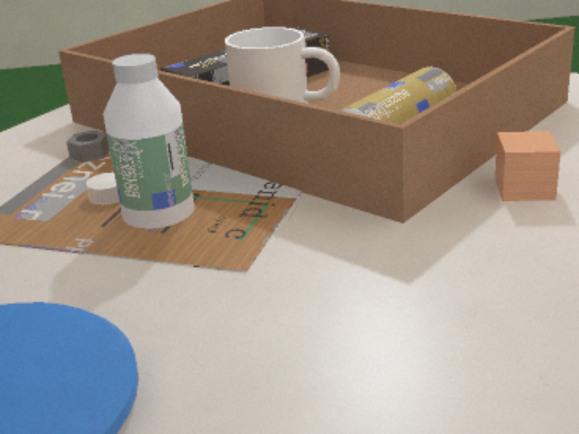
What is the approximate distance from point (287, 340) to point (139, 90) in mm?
214

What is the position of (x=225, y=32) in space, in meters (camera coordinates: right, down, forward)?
(-0.076, -0.221, 0.937)

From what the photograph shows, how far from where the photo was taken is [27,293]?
52.7 centimetres

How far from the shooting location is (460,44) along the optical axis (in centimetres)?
81.8

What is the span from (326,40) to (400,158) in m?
0.369

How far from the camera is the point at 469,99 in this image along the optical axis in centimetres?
60.6

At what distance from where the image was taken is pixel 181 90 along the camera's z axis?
679 mm

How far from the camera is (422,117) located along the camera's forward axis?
55.7 cm

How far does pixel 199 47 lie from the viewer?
91.1cm

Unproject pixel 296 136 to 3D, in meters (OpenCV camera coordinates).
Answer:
(0.006, -0.063, 0.610)

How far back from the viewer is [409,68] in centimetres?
87.1

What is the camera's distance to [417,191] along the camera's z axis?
579 millimetres

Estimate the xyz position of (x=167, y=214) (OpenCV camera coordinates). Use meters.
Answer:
(-0.091, -0.002, 0.590)

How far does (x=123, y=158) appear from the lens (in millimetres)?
569

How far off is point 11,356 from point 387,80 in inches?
21.30
